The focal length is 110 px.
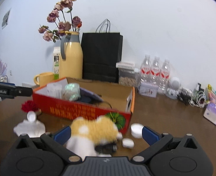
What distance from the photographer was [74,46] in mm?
534

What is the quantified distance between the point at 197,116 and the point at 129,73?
42.8 cm

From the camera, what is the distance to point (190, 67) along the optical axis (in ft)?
1.857

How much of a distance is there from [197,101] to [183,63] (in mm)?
258

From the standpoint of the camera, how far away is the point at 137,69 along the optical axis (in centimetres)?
56.6

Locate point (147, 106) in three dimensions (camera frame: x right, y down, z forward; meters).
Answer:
(0.170, 0.078, 0.446)

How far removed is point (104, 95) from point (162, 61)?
0.444m

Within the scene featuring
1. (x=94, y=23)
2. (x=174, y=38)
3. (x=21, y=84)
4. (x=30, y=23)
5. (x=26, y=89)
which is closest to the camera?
(x=26, y=89)

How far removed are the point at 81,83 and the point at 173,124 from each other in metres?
0.428

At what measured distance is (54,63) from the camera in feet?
2.127

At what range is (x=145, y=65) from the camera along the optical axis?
64.1cm

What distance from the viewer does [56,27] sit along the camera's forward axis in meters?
0.769

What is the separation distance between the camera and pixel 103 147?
0.647 feet

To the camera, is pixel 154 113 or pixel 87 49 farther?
pixel 87 49

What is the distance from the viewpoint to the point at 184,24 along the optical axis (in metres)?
0.499

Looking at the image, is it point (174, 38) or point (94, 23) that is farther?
point (94, 23)

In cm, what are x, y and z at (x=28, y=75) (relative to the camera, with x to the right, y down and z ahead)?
(-91.4, -17.3, 102.2)
